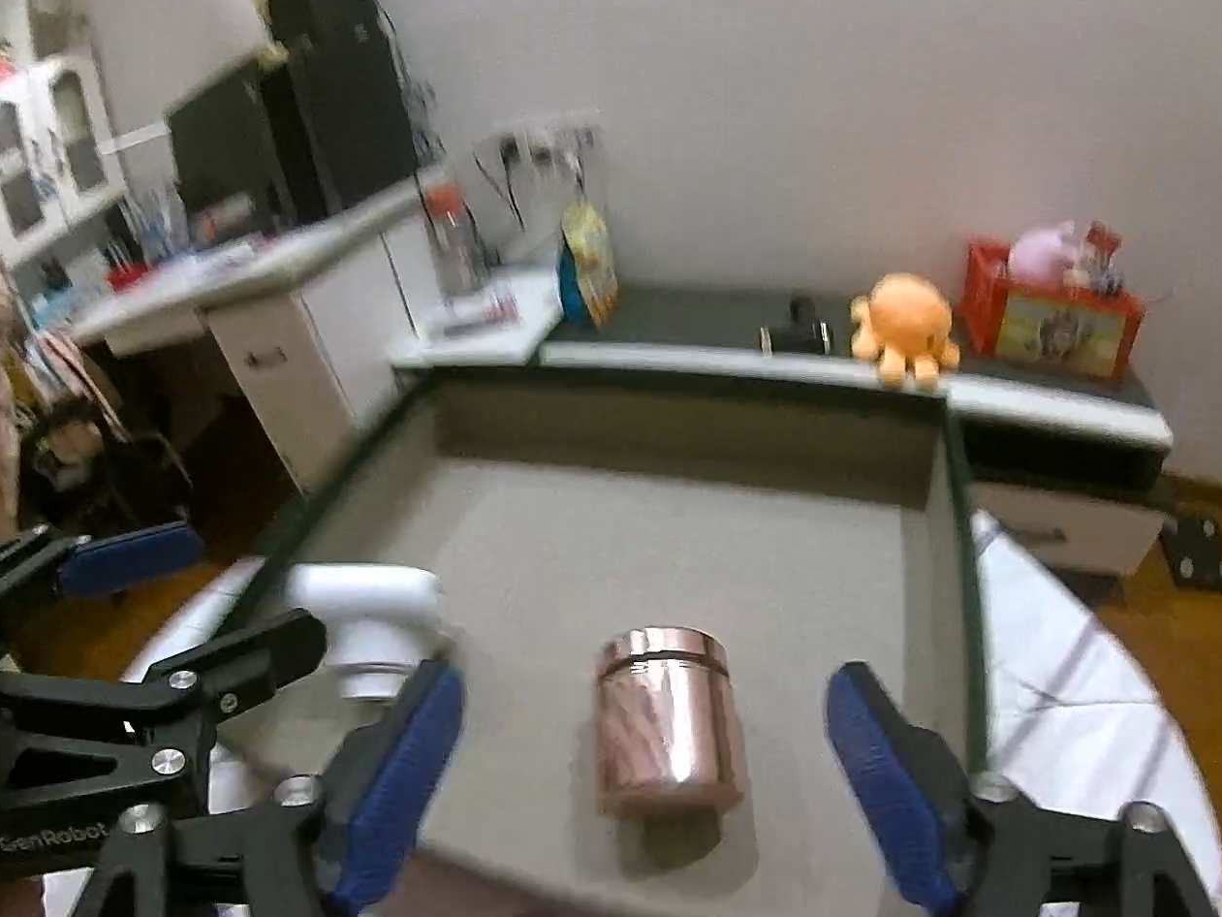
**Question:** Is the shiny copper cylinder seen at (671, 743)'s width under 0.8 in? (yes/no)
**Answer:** no

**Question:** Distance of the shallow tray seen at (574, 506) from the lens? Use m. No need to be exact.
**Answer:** 0.30 m or so.

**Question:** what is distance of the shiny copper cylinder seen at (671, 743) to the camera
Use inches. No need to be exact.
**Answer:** About 6 in from the camera.

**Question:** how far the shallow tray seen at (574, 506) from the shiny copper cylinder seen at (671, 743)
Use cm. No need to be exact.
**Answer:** 16 cm or so.

